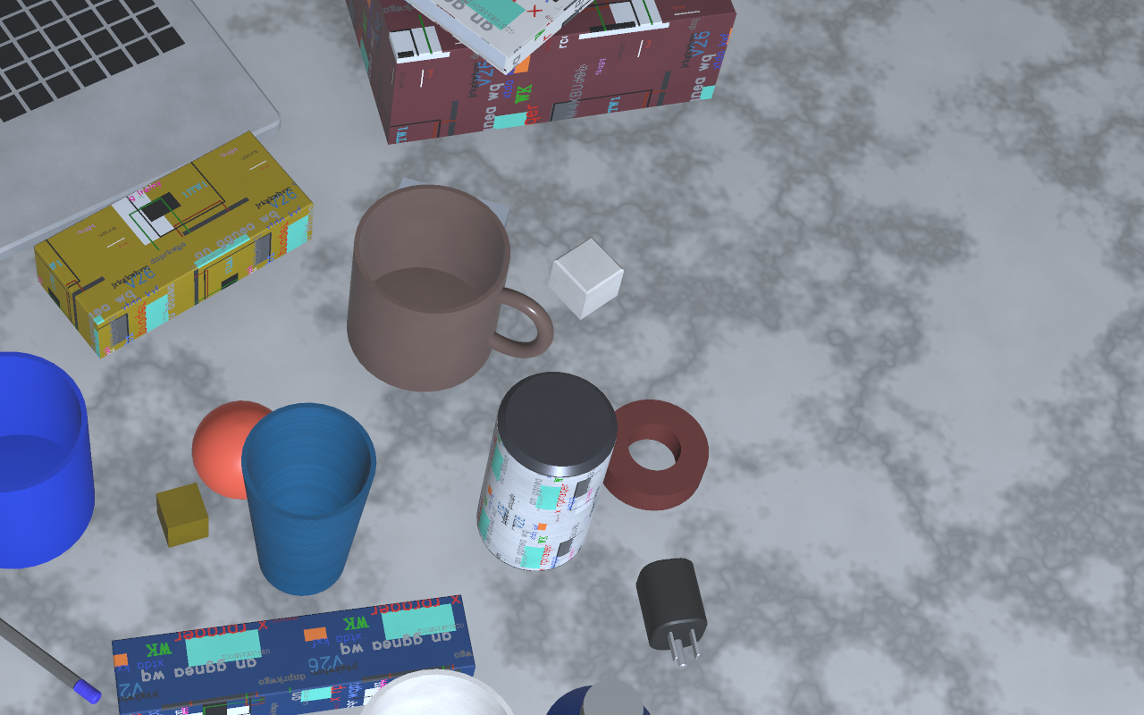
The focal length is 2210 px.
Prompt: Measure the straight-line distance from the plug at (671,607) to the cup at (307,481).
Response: 0.22 meters

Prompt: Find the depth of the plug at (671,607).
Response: 1.24 meters

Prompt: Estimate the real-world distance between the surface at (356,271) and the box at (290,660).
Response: 0.23 meters

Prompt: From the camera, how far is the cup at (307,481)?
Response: 1.25 meters

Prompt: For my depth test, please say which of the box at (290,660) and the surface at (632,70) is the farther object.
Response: the surface at (632,70)

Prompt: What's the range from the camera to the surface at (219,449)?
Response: 1.24 meters

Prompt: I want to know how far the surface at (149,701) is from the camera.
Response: 1.17 meters

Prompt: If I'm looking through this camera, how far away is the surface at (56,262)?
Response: 1.30 meters

